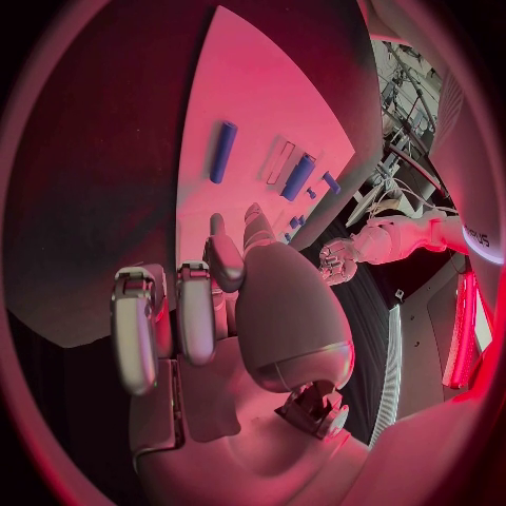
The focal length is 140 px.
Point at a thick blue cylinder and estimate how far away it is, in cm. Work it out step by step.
Position in the image: (227, 134)
Edges: (213, 181), (230, 123)
Span in pixels = √((230 - 213)² + (181 - 123)²) = 60 px
Physical span ≈ 4.9 cm
Distance = focal length · physical span / span in pixels = 140 · 4.9 / 60 = 11.4 cm
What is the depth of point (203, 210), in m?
0.179
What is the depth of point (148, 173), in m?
0.104
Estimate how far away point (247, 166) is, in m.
0.164
